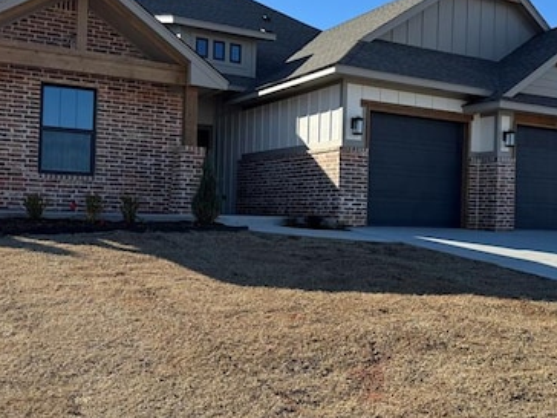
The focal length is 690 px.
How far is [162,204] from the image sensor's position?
1313cm

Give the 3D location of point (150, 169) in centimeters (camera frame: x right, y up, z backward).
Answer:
(-235, 74, -1307)

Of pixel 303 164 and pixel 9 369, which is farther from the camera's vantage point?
pixel 303 164

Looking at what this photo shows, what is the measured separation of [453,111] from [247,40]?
19.7 feet

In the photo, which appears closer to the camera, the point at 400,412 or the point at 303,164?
the point at 400,412

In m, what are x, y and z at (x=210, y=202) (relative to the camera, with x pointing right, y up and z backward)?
(-1.13, 0.10, -11.72)

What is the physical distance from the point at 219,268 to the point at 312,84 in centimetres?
790

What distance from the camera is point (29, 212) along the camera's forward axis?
11.4 metres

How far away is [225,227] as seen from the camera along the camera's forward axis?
11.5 metres

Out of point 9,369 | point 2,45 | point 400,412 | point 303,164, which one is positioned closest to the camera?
point 400,412

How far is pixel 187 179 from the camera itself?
12994 millimetres

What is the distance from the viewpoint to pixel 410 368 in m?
4.31

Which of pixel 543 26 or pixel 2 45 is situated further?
pixel 543 26

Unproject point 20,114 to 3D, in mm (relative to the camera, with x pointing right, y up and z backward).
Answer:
(-4331, 1607, -12093)

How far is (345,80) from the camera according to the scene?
45.1 feet

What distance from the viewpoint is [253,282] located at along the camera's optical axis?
6808 mm

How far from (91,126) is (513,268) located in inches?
309

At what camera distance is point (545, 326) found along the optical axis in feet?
17.3

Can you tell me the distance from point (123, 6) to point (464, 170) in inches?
313

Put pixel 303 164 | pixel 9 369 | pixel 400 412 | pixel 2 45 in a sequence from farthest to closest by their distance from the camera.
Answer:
pixel 303 164 → pixel 2 45 → pixel 9 369 → pixel 400 412

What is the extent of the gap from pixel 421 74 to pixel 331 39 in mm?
3705

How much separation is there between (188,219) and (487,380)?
8822 millimetres

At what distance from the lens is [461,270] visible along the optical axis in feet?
26.6
